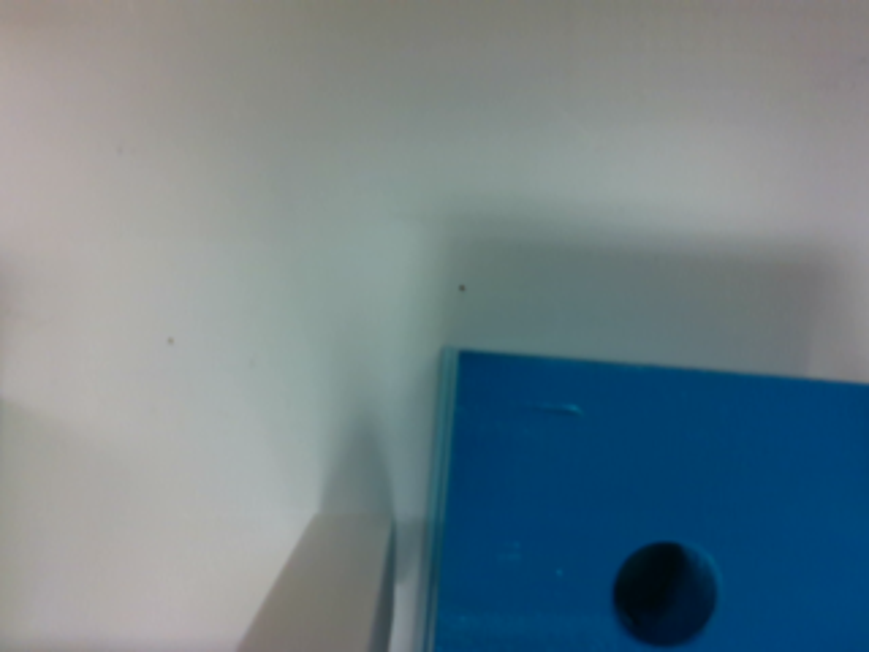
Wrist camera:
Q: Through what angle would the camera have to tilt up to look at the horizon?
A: About 85°.
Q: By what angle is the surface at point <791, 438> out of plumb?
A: About 89°.
